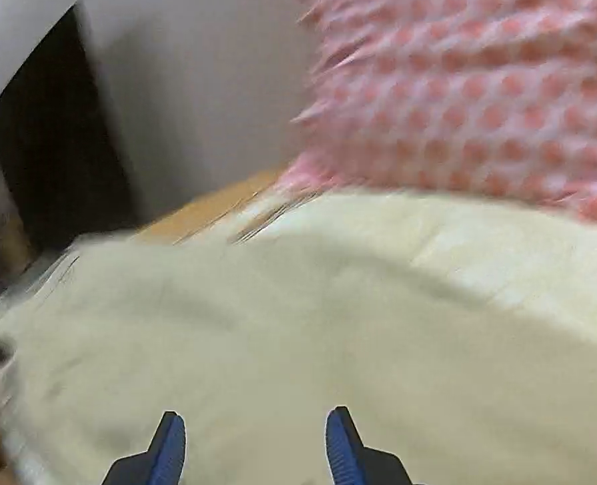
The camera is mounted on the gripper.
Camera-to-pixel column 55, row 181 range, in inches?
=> 44.8
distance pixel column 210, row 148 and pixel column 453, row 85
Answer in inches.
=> 24.3
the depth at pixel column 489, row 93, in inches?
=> 15.2
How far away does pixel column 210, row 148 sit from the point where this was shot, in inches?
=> 35.7
